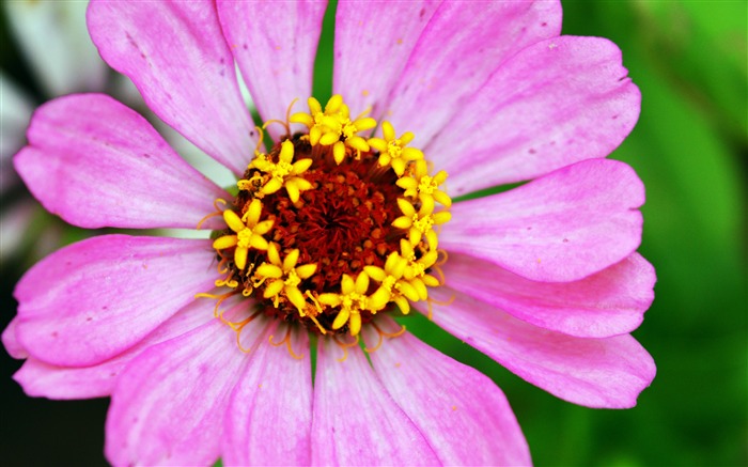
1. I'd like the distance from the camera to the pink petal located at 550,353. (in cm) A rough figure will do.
The pink petal located at 550,353 sits about 12 centimeters away.
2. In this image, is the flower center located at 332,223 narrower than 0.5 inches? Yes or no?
No
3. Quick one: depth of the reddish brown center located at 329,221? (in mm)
Approximately 127 millimeters.
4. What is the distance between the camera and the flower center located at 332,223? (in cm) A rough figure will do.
13 centimeters or so.
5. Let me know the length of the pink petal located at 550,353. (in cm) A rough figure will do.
It measures roughly 2 centimeters.
